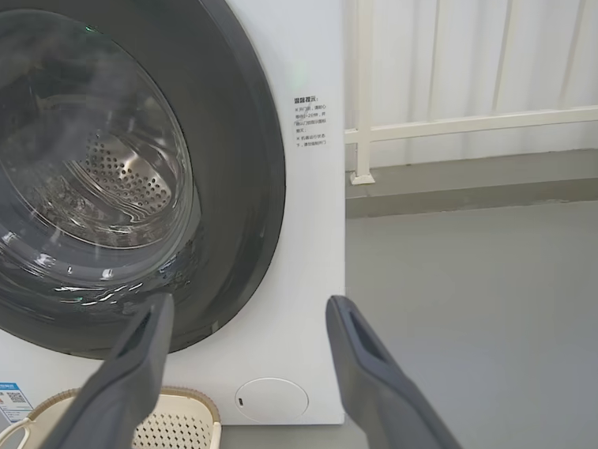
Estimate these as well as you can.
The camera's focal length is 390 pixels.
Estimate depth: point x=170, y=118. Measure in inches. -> About 14.8 in
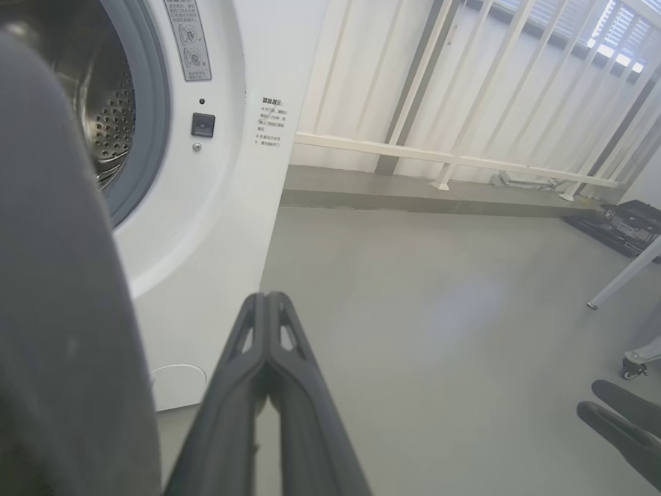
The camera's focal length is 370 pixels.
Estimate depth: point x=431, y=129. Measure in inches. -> About 60.2 in
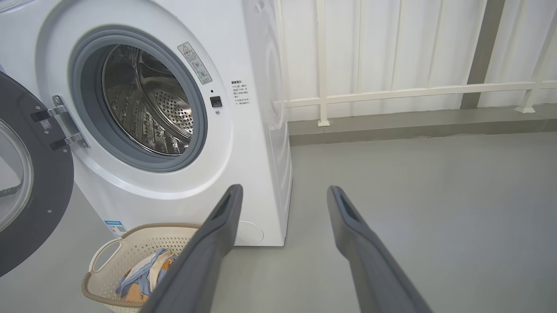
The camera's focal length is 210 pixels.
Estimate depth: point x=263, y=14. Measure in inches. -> About 18.8 in
